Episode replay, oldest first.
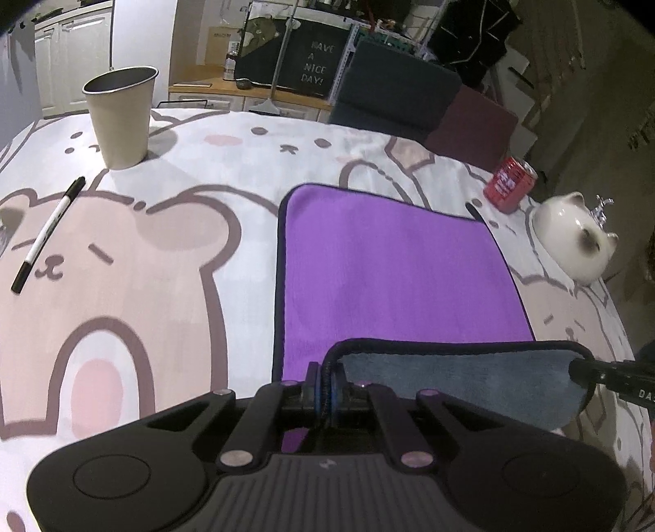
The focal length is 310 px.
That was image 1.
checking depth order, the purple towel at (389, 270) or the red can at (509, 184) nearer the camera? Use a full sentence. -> Between the purple towel at (389, 270) and the red can at (509, 184), the one that comes first in depth is the purple towel.
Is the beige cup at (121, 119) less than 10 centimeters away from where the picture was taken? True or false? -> false
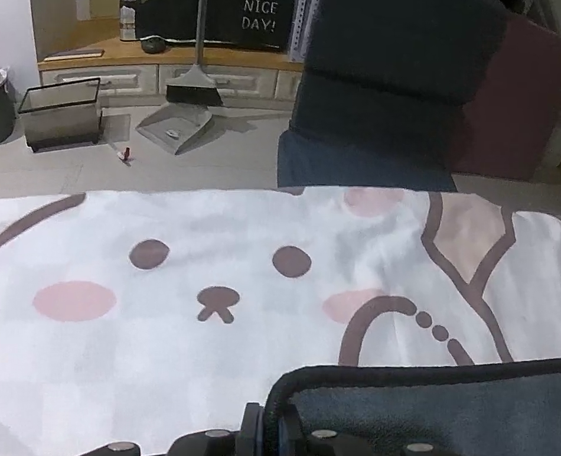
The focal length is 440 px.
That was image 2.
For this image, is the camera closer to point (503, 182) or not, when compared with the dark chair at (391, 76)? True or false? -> false
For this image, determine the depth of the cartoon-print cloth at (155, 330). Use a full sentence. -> Along the camera's viewing axis, the cartoon-print cloth at (155, 330) is 22.4 centimeters out.
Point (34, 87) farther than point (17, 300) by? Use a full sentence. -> Point (34, 87) is more remote from the camera than point (17, 300) by 130.3 centimeters.
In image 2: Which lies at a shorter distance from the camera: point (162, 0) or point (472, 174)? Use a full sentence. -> Depth-wise, of point (162, 0) and point (472, 174), the nearer is point (162, 0).
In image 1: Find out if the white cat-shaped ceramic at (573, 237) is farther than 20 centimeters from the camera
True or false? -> true
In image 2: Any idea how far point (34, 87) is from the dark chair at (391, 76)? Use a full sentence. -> Taking depth into account, point (34, 87) and the dark chair at (391, 76) are 140.0 centimeters apart.
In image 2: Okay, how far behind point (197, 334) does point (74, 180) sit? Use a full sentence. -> Behind point (197, 334), at a greater camera distance, sits point (74, 180), by 119.0 centimeters.
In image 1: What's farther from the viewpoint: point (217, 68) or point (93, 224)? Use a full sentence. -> Between point (217, 68) and point (93, 224), the more distant from the lens is point (217, 68).
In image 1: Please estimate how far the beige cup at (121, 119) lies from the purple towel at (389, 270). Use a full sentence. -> A string stretched from the beige cup at (121, 119) to the purple towel at (389, 270) would measure 30.7 centimeters.
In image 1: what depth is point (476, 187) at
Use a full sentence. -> Looking through the camera, point (476, 187) is about 45.5 centimeters away.
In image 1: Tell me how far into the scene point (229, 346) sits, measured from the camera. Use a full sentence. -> The camera sees point (229, 346) at a depth of 20.1 centimeters.
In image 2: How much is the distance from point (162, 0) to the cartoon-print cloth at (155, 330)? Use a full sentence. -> The estimated distance from the cartoon-print cloth at (155, 330) to point (162, 0) is 166.9 centimeters.
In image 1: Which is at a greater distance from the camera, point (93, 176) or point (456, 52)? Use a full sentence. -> Between point (93, 176) and point (456, 52), the one lying at greater depth is point (456, 52).
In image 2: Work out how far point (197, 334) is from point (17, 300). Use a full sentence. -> The vector from point (197, 334) to point (17, 300) has a length of 11.1 centimeters.
